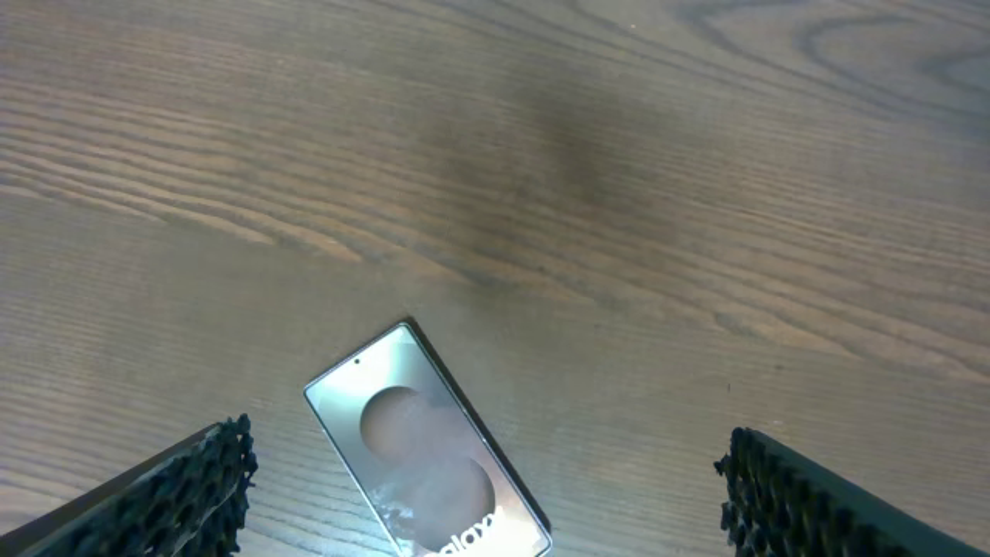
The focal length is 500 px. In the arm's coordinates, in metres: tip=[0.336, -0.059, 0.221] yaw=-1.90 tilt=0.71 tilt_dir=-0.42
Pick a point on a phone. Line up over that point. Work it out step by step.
Phone: pixel (449, 497)
Spot straight below the gripper: (468, 423)
Offset right in the image ≈ -0.010 m
Offset up in the image ≈ -0.044 m
Image right, in the arm's axes = (cos(yaw), sin(yaw)) = (cos(-1.90), sin(-1.90)) = (-0.323, -0.946)
Image up, in the arm's axes = (-sin(yaw), cos(yaw)) = (0.946, -0.323)
Move = offset right × image right + offset up × image up = -0.010 × (-0.323, -0.946) + (-0.044) × (0.946, -0.323) = (-0.038, 0.024) m
Target = tip + move = (0.336, -0.059) + (-0.038, 0.024) = (0.298, -0.035) m
Distance to move = √((-0.038)² + 0.024²) = 0.045 m
Lined up already (within 0.02 m)? 0.045 ≥ 0.02, so no
